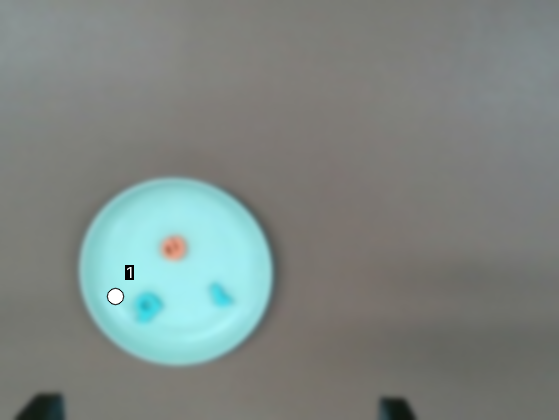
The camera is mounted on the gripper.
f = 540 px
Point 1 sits 57.2 centimeters from the camera.
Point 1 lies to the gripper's left.
